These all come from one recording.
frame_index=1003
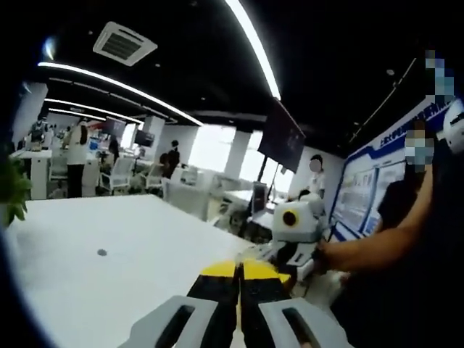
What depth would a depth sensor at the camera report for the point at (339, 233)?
2.58 metres
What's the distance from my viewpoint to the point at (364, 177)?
2.19 metres
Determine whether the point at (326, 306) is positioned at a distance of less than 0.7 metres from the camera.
Yes
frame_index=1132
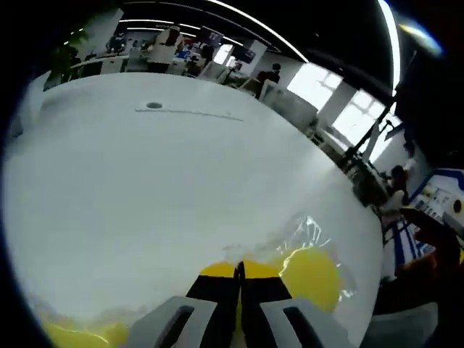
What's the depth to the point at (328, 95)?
3.55 metres
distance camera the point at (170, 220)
0.13 metres
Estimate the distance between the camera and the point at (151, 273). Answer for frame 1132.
0.09 metres
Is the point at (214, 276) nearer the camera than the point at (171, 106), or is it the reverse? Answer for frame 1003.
The point at (214, 276)
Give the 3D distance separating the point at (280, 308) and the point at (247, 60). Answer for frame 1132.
3.88 metres
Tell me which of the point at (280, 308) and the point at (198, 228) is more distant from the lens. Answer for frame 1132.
The point at (198, 228)
